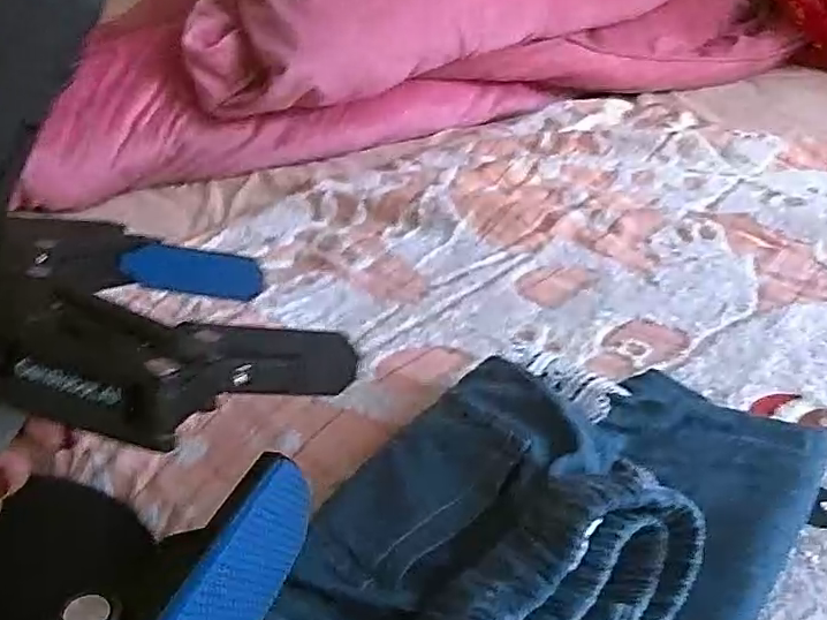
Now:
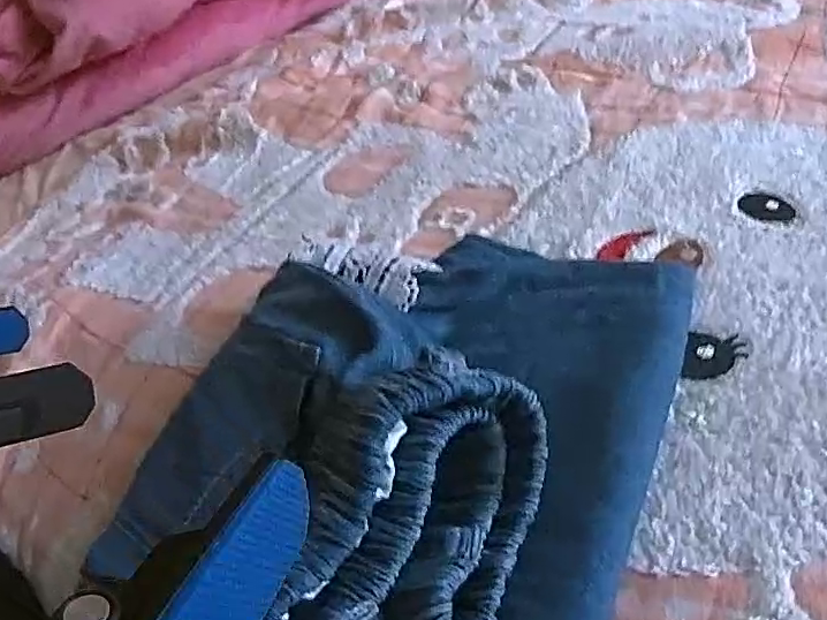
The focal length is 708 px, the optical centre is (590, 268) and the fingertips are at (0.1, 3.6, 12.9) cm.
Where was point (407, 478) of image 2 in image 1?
[593, 558]
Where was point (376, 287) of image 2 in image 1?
[571, 398]
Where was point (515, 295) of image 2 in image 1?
[687, 431]
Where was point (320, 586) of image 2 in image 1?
out of view
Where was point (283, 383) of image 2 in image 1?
[487, 460]
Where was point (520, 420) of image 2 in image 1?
[684, 531]
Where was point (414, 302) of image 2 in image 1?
[602, 418]
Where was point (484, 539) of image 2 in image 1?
[640, 616]
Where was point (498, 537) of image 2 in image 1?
[652, 616]
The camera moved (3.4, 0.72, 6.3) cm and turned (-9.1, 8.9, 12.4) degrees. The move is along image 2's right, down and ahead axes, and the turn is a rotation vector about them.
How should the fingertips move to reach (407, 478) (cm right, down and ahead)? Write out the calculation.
In image 1: (593, 558)
Lens distortion: too large to triangulate
Estimated depth ≈ 19.0 cm
Right of the camera ≈ -5.2 cm
Down from the camera ≈ 6.0 cm
From the fingertips = (right, down, depth) - fingertips = (-5.2, 6.0, 19.0) - (0.1, 3.6, 12.9) = (-5.3, 2.4, 6.1) cm
Between the fingers? no
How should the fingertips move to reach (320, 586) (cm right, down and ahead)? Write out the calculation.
In image 1: out of view, so can't triangulate
Estimated depth ≈ 16.7 cm
Right of the camera ≈ -7.3 cm
Down from the camera ≈ 8.6 cm
From the fingertips = (right, down, depth) - fingertips = (-7.3, 8.6, 16.7) - (0.1, 3.6, 12.9) = (-7.4, 5.0, 3.8) cm
Between the fingers? no
